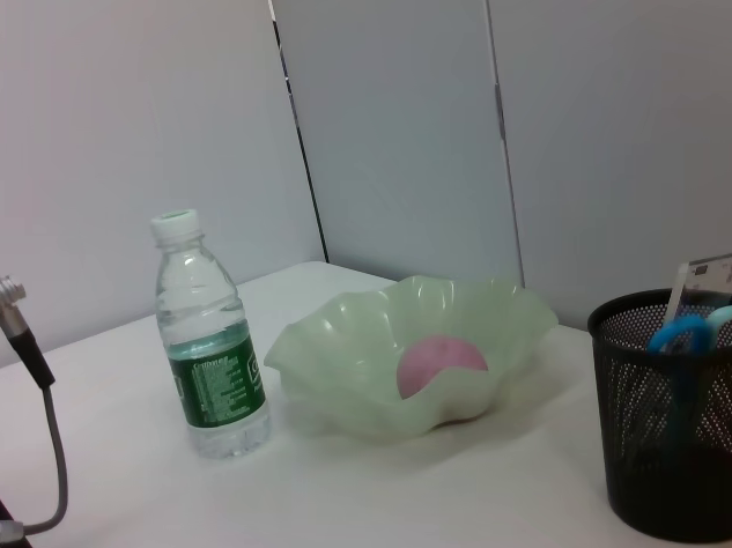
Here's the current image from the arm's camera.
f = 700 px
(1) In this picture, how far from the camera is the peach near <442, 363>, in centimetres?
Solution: around 47.5 centimetres
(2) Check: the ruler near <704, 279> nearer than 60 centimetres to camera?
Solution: yes
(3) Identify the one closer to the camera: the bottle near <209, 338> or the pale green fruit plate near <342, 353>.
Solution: the bottle
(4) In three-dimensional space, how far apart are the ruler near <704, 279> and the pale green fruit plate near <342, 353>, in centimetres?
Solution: around 33.8 centimetres
